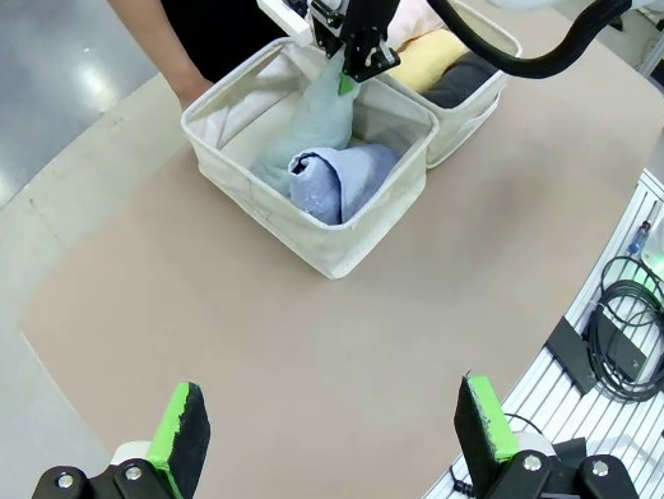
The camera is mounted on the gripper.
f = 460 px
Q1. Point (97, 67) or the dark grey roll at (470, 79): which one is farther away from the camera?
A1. I think point (97, 67).

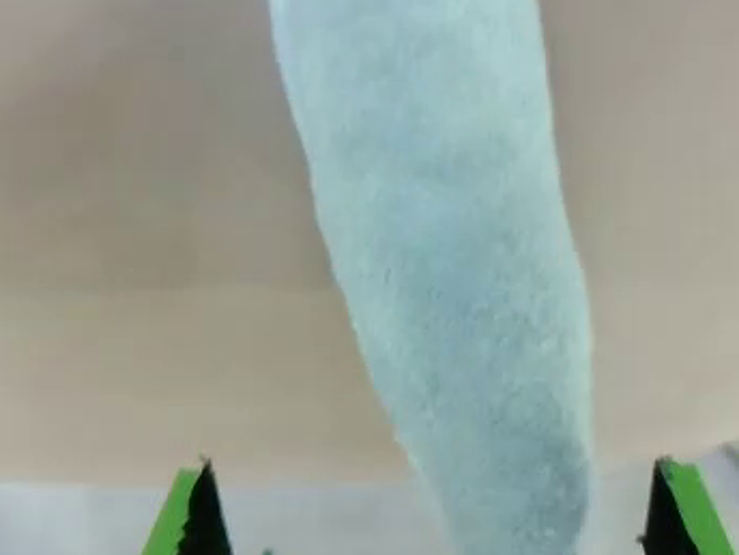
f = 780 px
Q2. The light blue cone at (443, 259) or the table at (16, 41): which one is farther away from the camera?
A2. I think the table.

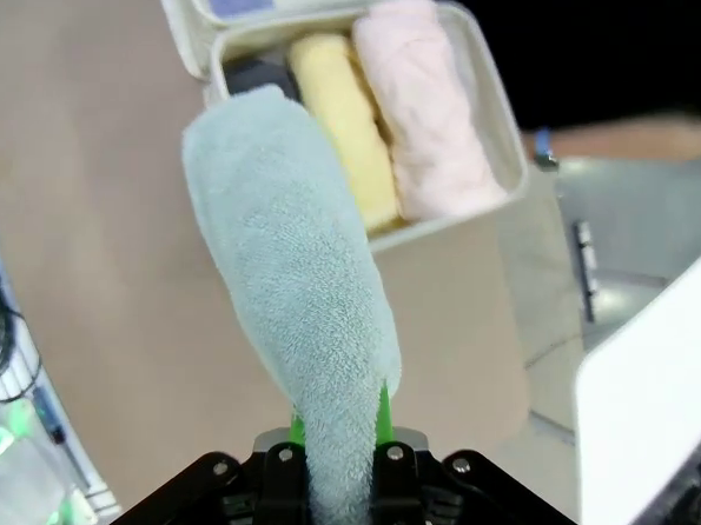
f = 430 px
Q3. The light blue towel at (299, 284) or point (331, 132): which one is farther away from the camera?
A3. I think point (331, 132).

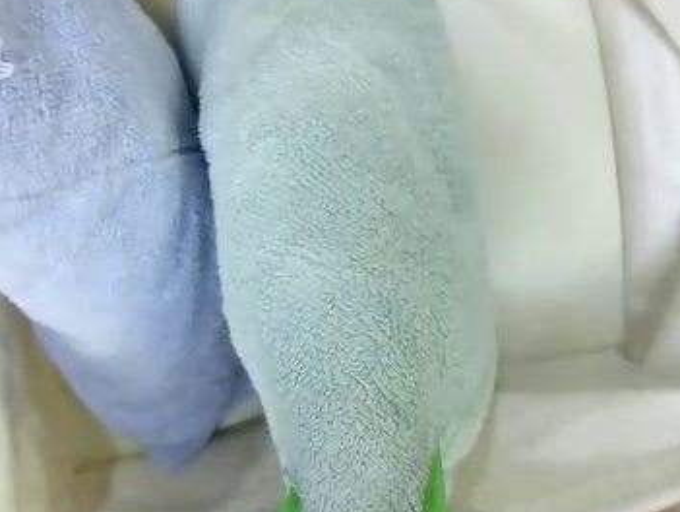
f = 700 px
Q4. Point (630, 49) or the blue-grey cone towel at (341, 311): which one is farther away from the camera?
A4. I think point (630, 49).

